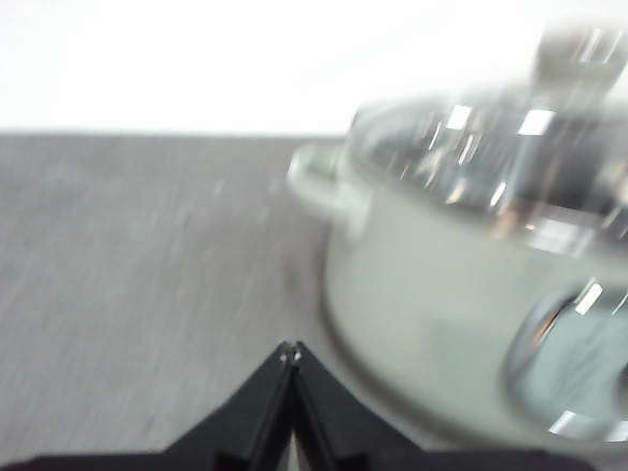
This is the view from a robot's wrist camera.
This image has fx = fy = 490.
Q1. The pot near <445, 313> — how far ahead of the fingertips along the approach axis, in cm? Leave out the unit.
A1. 10.2

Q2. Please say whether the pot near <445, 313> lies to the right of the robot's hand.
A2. Yes.

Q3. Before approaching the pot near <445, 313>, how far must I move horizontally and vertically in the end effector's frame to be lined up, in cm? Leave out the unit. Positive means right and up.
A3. (7.6, -3.8)

